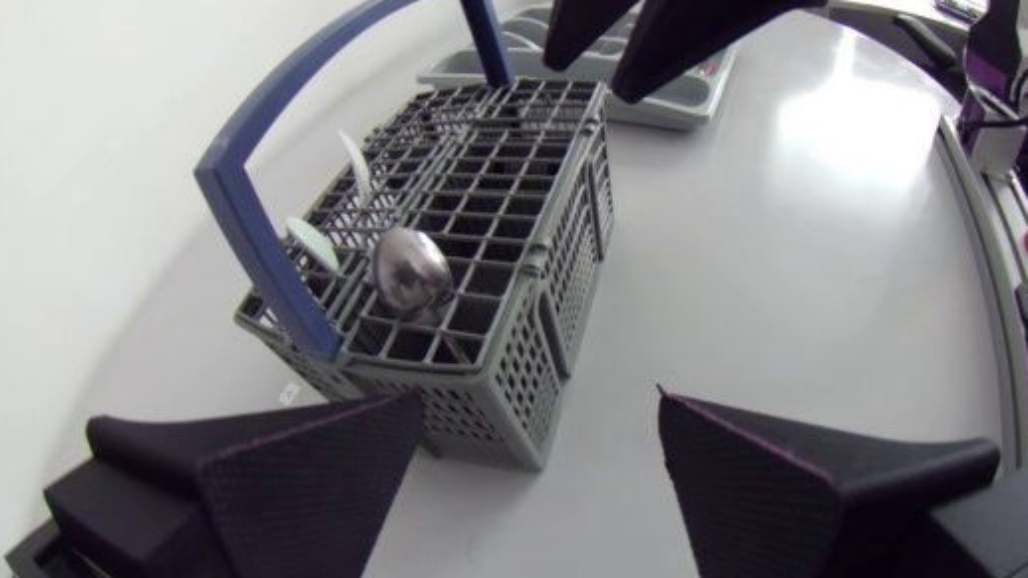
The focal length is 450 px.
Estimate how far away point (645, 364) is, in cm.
27.2
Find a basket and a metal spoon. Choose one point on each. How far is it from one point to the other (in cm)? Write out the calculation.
Basket: pixel (460, 241), depth ≈ 18.8 cm
Metal spoon: pixel (416, 271), depth ≈ 14.9 cm
Difference across the image ≈ 1.5 cm
Depth difference = 18.8 - 14.9 = 3.9 cm
Straight-line distance = sqrt(difference across the image^2 + depth difference^2) = sqrt(1.5^2 + 3.9^2) = 4.2 cm
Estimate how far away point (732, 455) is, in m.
0.07
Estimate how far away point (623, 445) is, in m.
0.24
